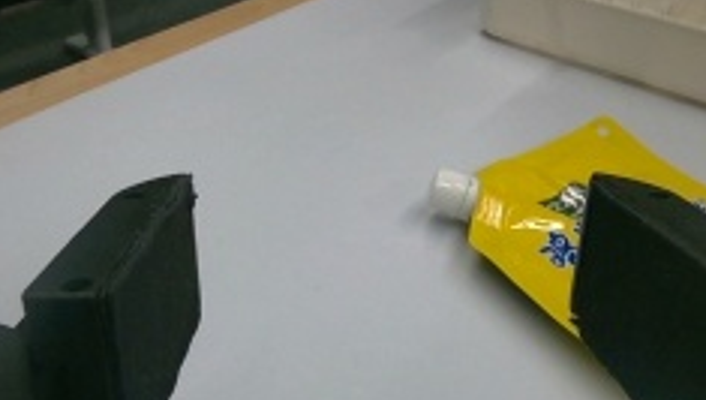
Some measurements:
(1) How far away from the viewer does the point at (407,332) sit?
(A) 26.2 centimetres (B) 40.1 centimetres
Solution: A
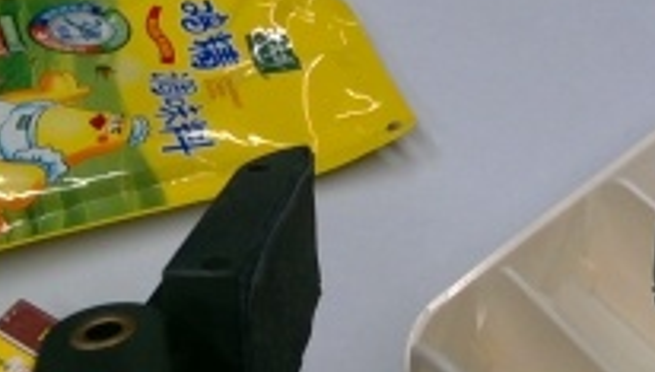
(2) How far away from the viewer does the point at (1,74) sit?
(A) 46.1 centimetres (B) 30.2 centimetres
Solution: B
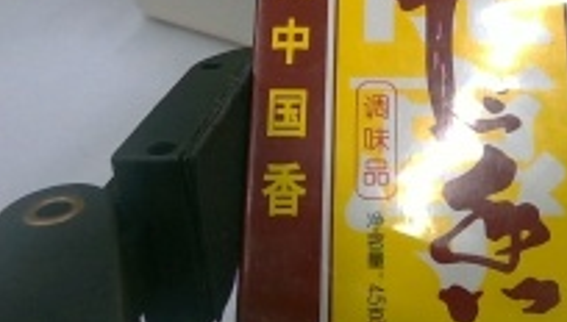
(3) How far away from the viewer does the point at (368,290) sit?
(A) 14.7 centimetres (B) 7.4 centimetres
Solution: B
